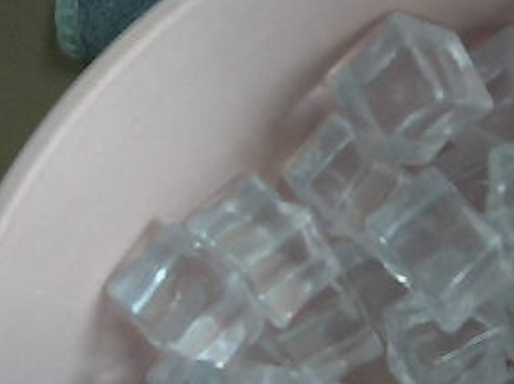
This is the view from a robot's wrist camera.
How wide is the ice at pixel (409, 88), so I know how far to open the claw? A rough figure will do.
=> Roughly 3 centimeters.
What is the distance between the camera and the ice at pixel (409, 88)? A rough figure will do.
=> Roughly 17 centimeters.
